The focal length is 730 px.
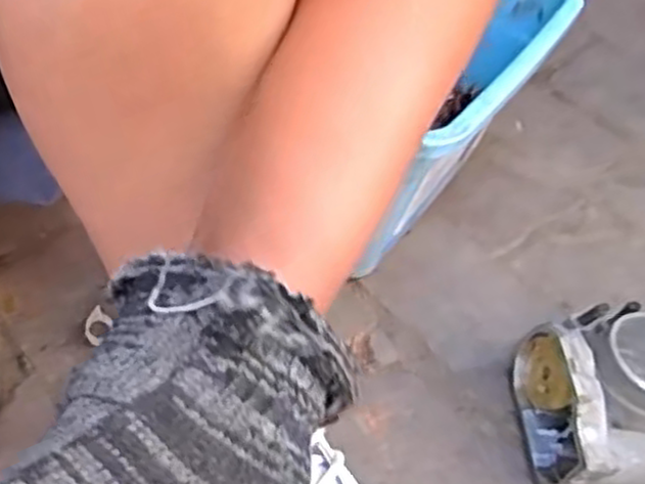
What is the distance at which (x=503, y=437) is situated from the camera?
544 millimetres

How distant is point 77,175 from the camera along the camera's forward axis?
28.2 cm

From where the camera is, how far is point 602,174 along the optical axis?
76.5 cm

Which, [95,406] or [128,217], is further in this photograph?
[128,217]

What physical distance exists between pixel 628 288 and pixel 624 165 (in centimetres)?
15.1

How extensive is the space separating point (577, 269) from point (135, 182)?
0.484 meters

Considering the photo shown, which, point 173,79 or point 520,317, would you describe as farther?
point 520,317

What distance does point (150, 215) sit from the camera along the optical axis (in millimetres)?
278

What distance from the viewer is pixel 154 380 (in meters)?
0.151

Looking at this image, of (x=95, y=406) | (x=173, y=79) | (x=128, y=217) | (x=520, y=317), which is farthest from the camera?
(x=520, y=317)

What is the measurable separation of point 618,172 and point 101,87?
0.620 metres

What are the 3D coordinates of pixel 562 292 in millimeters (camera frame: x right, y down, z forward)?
(176, 42, 643)

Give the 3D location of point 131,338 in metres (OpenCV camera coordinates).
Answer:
(-0.044, 0.022, 0.160)

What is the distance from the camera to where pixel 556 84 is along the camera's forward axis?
85.9 centimetres

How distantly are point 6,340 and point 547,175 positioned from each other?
506 mm

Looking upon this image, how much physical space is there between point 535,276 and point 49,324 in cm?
38.7

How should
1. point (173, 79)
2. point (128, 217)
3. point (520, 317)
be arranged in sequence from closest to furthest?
point (173, 79) < point (128, 217) < point (520, 317)

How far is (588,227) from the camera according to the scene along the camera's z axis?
27.86 inches

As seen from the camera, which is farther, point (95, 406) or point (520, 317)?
point (520, 317)

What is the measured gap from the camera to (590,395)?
1.632 feet

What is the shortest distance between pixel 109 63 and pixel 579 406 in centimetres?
37.8

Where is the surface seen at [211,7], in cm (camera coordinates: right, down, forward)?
(-3.5, -7.0, 22.4)

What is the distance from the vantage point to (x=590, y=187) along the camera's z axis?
74.9 cm
